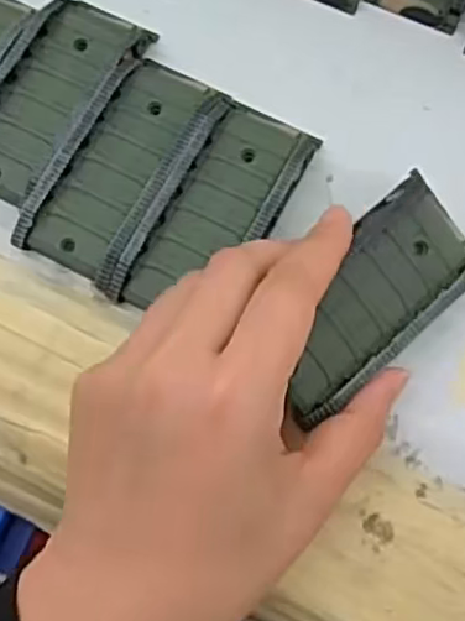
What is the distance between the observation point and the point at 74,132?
31.0cm

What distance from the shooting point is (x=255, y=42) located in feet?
1.11

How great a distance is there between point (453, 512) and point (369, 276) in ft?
0.29

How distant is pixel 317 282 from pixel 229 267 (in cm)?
2.8

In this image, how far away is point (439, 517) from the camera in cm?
28.4

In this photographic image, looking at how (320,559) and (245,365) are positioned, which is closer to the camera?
(245,365)

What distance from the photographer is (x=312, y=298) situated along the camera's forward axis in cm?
24.1

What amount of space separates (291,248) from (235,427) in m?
0.06

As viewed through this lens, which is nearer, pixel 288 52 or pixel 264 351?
pixel 264 351

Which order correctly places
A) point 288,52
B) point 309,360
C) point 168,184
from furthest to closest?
point 288,52 > point 168,184 > point 309,360

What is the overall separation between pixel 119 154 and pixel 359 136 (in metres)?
0.10

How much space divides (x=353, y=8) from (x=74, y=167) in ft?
0.47

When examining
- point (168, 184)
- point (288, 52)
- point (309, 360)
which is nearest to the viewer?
point (309, 360)

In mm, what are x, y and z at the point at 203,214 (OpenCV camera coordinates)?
(-11, -37, 306)

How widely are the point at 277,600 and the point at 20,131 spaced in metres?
0.20

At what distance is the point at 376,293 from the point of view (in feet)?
0.92

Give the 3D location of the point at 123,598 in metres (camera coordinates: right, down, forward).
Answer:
(-0.030, 0.079, 0.233)

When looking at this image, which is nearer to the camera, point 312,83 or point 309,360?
point 309,360

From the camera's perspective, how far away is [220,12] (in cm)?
34.4

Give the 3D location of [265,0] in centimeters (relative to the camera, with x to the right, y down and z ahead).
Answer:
(1.5, -14.0, 34.4)

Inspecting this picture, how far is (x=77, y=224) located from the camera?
0.31m

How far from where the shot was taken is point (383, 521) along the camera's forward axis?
285mm

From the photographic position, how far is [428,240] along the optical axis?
0.29 m
